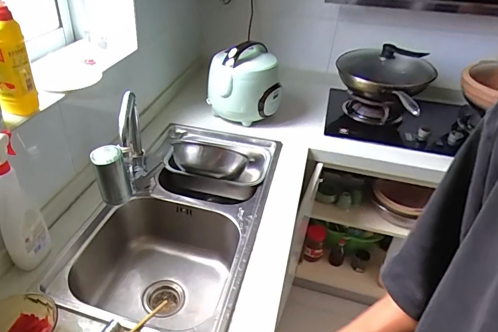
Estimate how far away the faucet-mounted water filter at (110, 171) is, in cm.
71.0
